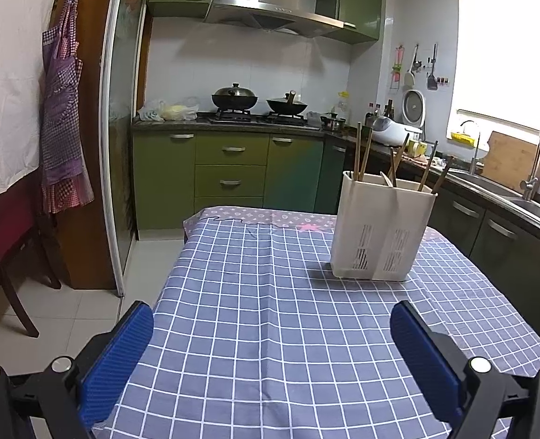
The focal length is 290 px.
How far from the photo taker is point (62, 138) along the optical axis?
2.996 ft

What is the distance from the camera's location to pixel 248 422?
0.681ft

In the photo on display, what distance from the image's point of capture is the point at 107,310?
1213 millimetres

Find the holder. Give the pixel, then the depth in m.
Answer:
(380, 232), 0.404 m

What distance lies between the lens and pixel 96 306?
47.86 inches

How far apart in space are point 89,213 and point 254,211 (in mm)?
952

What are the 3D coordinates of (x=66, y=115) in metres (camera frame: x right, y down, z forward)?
(-0.803, -0.413, 0.879)

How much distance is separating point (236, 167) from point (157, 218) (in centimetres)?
62.9

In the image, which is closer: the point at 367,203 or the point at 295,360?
the point at 295,360

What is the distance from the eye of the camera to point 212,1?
142.9cm

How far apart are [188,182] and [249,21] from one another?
51.72 inches

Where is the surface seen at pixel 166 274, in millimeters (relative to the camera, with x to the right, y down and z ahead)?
(-598, 317, 1571)

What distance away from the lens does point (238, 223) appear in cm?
59.3

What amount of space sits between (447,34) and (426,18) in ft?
0.82

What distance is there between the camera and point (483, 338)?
308 mm

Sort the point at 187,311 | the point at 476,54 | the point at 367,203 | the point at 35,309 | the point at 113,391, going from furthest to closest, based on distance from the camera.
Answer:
1. the point at 476,54
2. the point at 35,309
3. the point at 367,203
4. the point at 187,311
5. the point at 113,391

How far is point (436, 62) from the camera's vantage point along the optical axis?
1.48 metres

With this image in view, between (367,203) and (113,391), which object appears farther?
(367,203)
